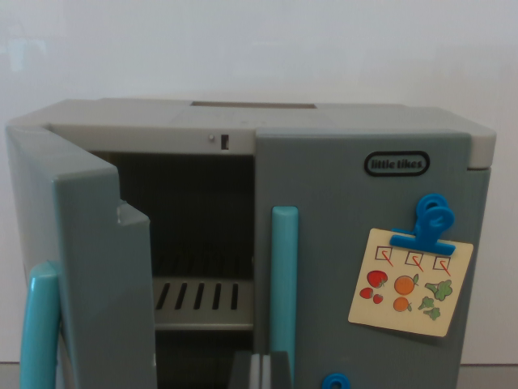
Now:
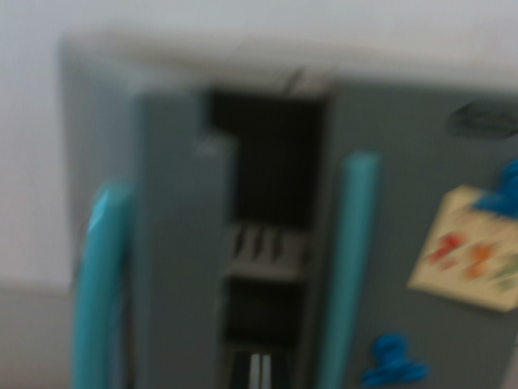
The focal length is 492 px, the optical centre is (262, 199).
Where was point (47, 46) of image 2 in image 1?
[13, 110]
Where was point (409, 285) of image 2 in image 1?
[351, 320]
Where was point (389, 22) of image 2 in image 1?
[332, 67]
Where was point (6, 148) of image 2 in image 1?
out of view
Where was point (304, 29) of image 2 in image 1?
[254, 78]
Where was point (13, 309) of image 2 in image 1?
out of view
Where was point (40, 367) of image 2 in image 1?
out of view
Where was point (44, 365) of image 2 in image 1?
out of view
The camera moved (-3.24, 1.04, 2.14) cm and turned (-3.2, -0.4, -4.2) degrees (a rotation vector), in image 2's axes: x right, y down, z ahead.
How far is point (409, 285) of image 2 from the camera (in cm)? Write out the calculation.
Match in image 1: (351, 320)
Lens distortion: small
Without the rotation = (351, 320) rotated by (3.2, 0.4, 4.2) degrees = (345, 298)
Disparity in x = 345 - 409 = -64 px
Pixels from centre = 345 - 262 = 83 px
Depth = (focal length * move right - pixels from centre * move ahead) / disparity = (492 * (-3.24) - 83 * 2.14) / (-64) = (-1594.08 - 177.62) / (-64) = -1771.7 / (-64) = 27.7 cm
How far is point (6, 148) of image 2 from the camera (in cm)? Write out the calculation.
Match in image 1: out of view, so can't triangulate
Depth by eye ~ 52.1 cm
